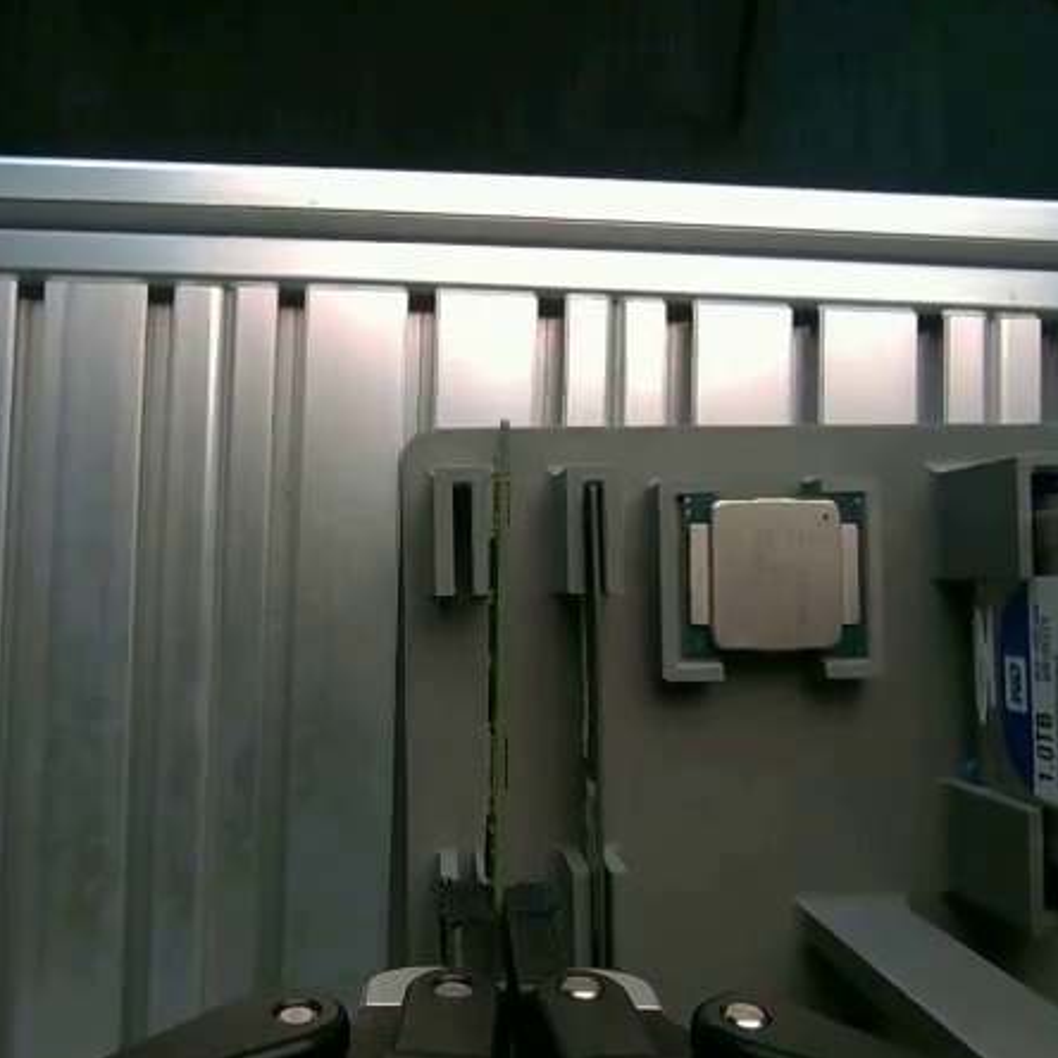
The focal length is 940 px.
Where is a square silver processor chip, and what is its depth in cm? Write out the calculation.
Position in the image: (778, 561)
Endpoints: (775, 498), (780, 648)
Span in pixels = √((780 − 775)² + (648 − 498)²) = 150 px
Real span ≈ 4.3 cm
Distance = focal length × real span / span in pixels = 940 × 4.3 / 150 = 26.9 cm
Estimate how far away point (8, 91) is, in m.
1.147
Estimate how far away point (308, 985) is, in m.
0.277
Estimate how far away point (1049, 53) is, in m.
1.214
